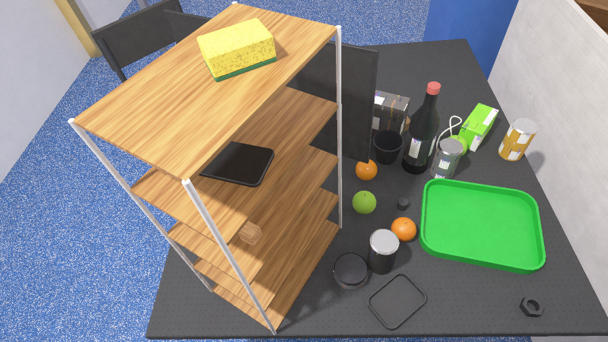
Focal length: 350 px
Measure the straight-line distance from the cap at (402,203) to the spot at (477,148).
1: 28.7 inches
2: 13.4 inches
2
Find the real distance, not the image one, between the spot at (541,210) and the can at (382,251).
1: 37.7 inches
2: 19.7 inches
2
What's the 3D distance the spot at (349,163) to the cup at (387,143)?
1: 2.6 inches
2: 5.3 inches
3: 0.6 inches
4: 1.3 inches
2
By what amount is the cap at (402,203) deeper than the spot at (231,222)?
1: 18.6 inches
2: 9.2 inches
1
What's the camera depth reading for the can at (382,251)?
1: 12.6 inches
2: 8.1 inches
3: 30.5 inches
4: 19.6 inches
3
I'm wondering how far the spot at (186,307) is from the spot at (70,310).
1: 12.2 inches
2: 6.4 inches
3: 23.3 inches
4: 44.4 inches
4
